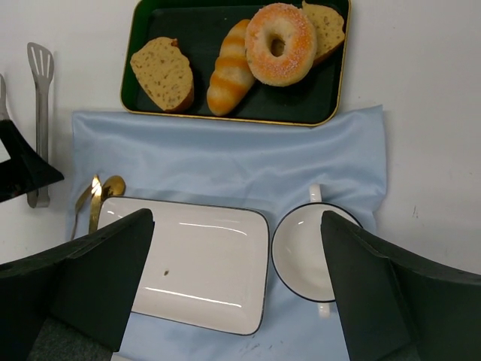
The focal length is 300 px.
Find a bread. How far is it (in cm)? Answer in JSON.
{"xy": [162, 71], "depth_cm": 41.6}
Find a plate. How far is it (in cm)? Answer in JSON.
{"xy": [204, 276], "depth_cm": 39.2}
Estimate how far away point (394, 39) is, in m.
0.36
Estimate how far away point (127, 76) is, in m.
0.44
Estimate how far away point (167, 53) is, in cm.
41.5
